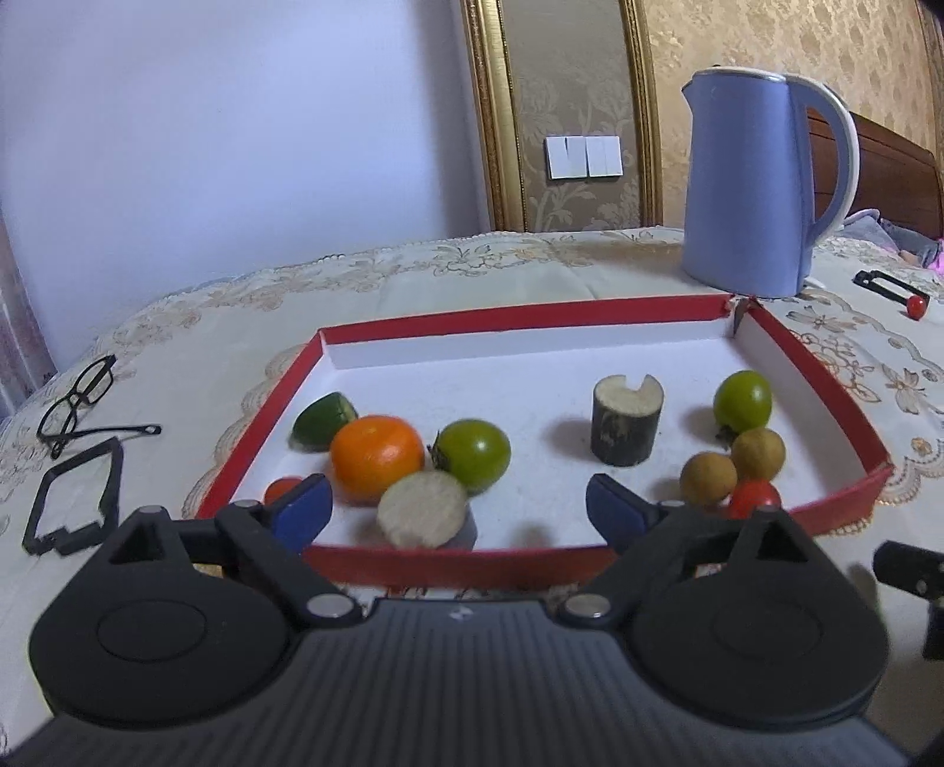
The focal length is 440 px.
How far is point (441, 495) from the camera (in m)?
0.159
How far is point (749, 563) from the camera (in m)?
0.062
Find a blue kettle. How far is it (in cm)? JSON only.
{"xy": [752, 225], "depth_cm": 33.5}
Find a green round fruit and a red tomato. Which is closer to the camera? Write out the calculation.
Green round fruit: at (470, 448), depth ≈ 18.5 cm
Red tomato: at (752, 494), depth ≈ 14.5 cm
Depths: 14.5 < 18.5
Closer to the camera: red tomato
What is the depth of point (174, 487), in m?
0.224
